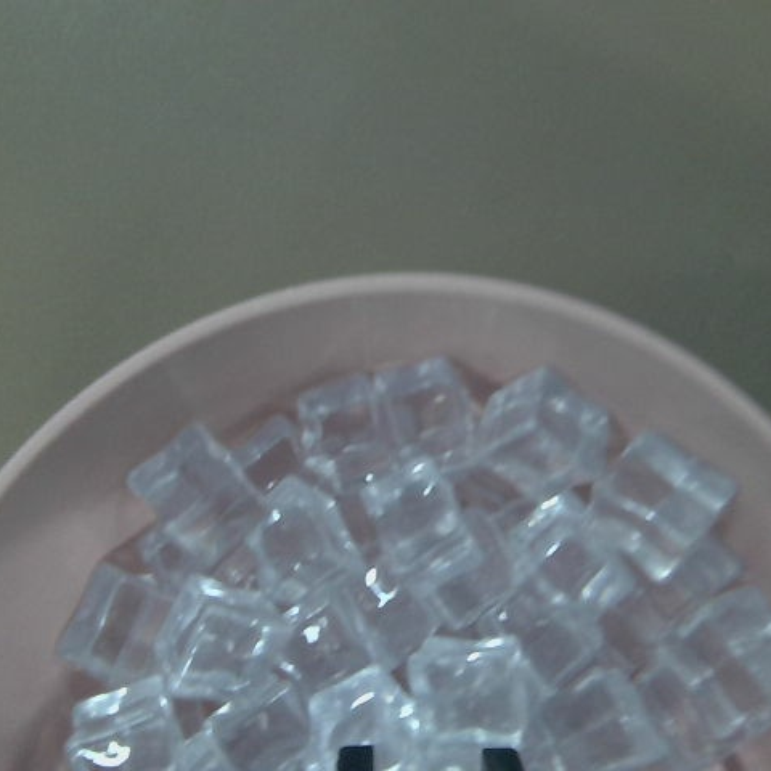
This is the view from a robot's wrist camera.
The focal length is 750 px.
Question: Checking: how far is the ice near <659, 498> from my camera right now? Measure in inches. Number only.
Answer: 6.9

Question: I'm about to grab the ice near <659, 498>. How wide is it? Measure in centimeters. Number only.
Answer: 2.5

